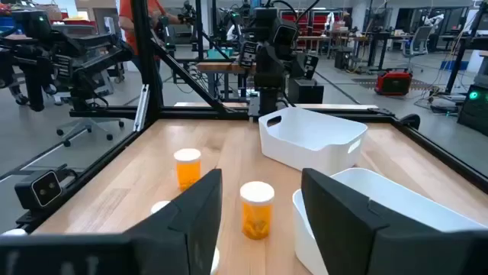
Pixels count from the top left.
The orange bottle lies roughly 0.219 m from the fingertips.
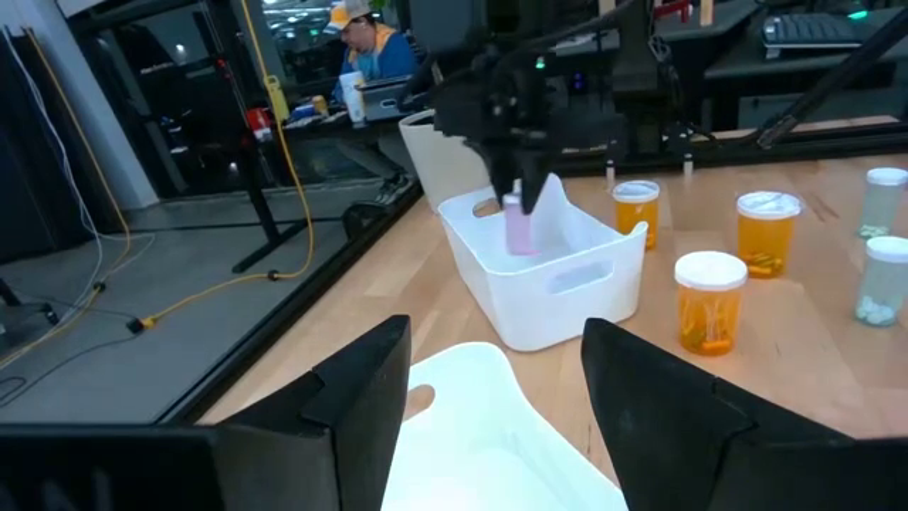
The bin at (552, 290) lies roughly 0.250 m from the fingertips.
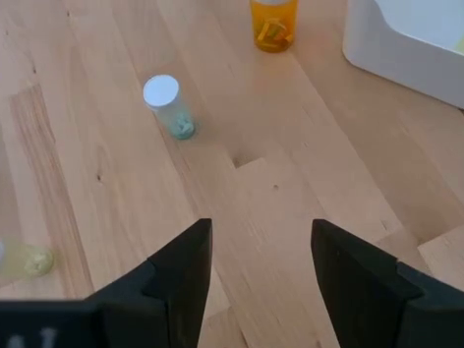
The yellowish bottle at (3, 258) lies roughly 0.194 m from the fingertips.
